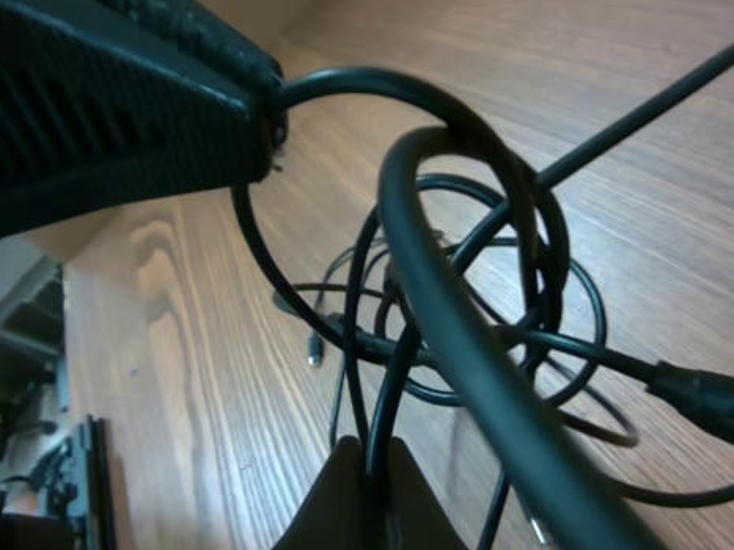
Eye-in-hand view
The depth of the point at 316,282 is 45.6 cm.
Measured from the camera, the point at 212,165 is 7.9 cm away.
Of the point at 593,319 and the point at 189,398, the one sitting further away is the point at 189,398.
